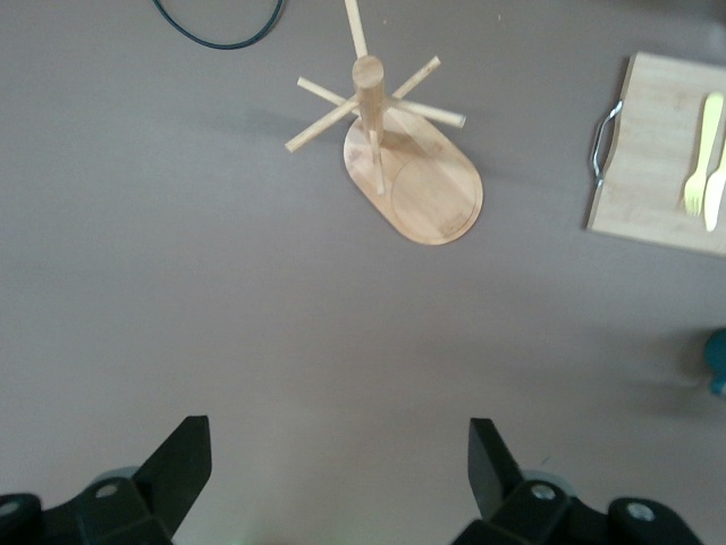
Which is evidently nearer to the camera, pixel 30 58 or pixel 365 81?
pixel 365 81

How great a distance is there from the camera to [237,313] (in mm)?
663

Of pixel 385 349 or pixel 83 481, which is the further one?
pixel 83 481

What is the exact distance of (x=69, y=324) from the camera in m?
0.67

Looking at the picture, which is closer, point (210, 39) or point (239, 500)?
point (210, 39)

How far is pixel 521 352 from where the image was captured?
65.9 cm

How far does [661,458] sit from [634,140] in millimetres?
483

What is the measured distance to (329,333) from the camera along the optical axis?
2.176 ft

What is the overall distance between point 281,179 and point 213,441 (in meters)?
0.42

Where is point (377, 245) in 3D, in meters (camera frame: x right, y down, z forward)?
(0.015, -0.046, 0.643)

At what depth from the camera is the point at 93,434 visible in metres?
0.70

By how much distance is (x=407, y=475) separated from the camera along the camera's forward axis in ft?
2.27

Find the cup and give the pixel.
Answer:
(717,361)

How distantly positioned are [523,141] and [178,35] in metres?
0.51

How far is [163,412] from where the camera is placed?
689 mm

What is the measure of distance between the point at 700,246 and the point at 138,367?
0.85 m

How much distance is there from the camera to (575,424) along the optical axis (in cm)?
67.2

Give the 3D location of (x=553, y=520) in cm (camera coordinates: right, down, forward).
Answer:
(4.1, 5.3, 9.5)
